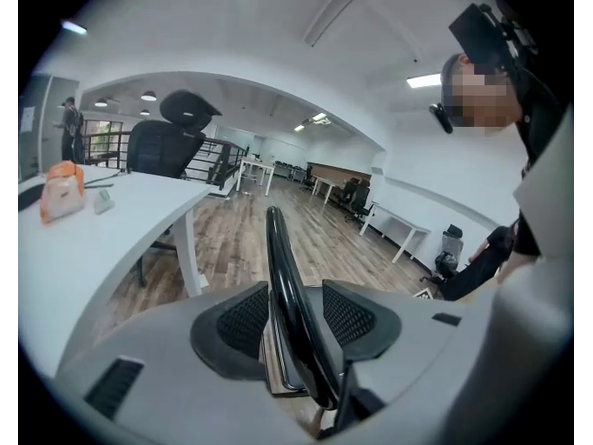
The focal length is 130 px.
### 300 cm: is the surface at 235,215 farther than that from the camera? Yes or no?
No.

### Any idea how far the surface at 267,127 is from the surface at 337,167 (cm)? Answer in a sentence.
The surface at 337,167 lies at a distance from the surface at 267,127 of about 356 cm.

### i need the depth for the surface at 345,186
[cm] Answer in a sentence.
From the look of it, the surface at 345,186 is 392 cm from the camera.

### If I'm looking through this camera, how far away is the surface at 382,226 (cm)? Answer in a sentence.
The surface at 382,226 is at a depth of 309 cm.

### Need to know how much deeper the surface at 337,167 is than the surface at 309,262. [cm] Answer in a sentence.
Depth-wise, the surface at 337,167 exceeds the surface at 309,262 by 352 cm.

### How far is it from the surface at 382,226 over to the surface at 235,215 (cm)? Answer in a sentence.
The Euclidean distance from the surface at 382,226 to the surface at 235,215 measures 343 cm.

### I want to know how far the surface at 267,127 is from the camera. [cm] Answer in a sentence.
From where the picture was taken, the surface at 267,127 is about 510 cm away.

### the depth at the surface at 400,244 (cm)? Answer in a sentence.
The distance from the camera to the surface at 400,244 is 258 cm.

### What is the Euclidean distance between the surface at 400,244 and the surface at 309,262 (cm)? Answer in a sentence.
Measured point to point, the surface at 400,244 and the surface at 309,262 are 261 cm apart.

